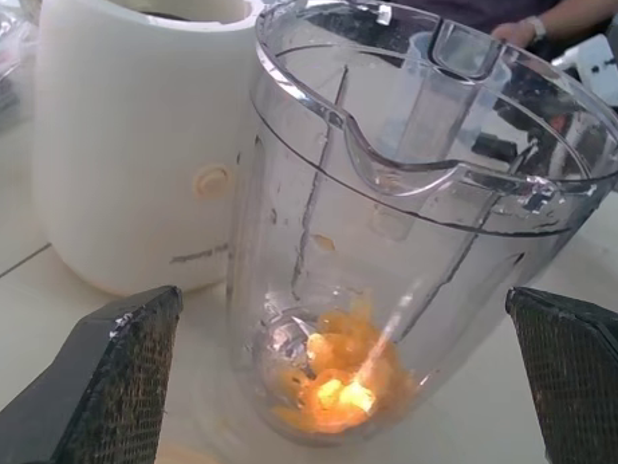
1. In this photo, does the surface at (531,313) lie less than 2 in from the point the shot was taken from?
No.
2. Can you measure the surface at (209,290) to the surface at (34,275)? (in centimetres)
10.2 cm.
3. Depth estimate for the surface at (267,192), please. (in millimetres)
171 mm.
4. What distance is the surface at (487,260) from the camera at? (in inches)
6.0 in.
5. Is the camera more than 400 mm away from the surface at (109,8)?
No.
